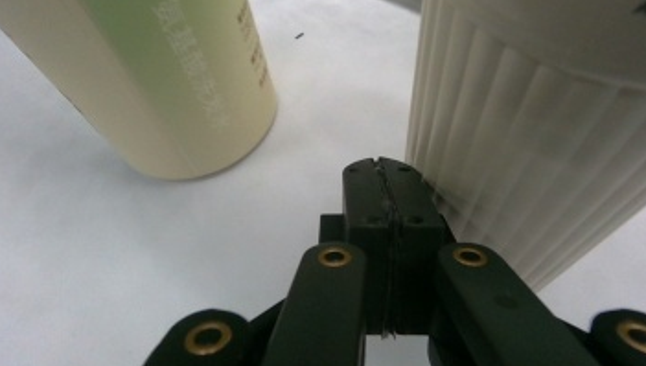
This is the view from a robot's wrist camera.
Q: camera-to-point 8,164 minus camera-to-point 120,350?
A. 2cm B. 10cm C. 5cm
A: C
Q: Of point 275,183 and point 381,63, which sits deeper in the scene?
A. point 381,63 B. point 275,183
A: A
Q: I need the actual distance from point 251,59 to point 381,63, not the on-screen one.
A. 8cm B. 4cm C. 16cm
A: A
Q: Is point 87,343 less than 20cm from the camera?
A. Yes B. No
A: A
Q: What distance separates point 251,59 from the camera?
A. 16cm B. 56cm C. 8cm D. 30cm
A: A
